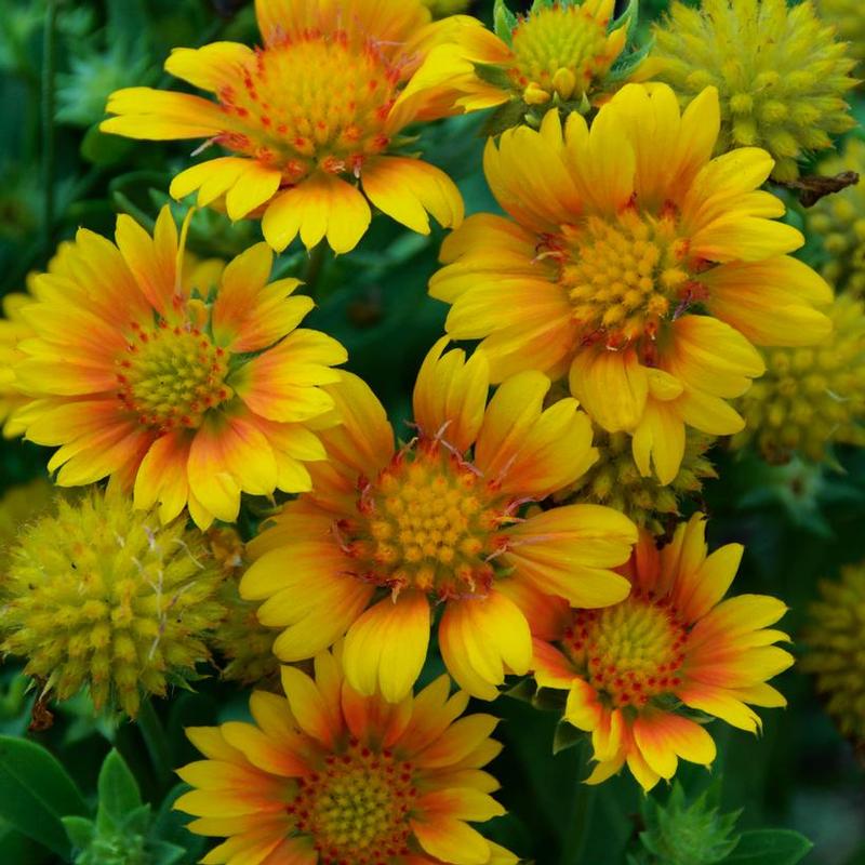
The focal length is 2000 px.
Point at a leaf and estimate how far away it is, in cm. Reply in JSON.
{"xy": [116, 792], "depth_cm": 36.7}
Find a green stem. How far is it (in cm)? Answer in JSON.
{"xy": [155, 742], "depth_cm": 38.7}
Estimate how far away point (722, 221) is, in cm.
35.6
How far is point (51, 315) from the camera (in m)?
0.366
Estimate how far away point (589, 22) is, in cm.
37.6
